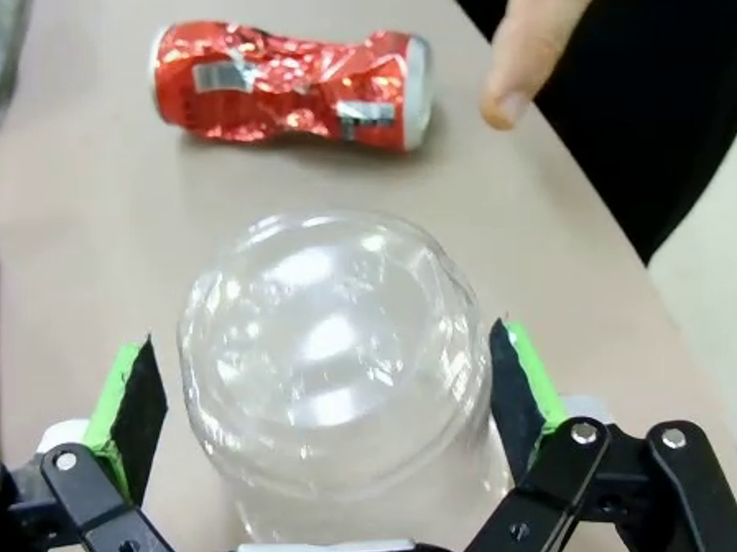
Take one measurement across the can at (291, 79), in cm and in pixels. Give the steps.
Actual size ~ 4.4 cm
Edges: (288, 135), (294, 38)
Size in the image = sqrt((294 - 288)**2 + (135 - 38)**2) = 97 px
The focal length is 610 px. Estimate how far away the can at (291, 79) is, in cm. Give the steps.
Depth = focal length * actual size / size in the image = 610 * 4.4 / 97 = 27.7 cm
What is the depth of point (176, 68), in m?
0.264
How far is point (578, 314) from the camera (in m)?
0.208
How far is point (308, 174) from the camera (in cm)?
27.2
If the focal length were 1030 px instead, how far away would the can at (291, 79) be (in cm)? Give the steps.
Depth = focal length * actual size / size in the image = 1030 * 4.4 / 97 = 46.7 cm
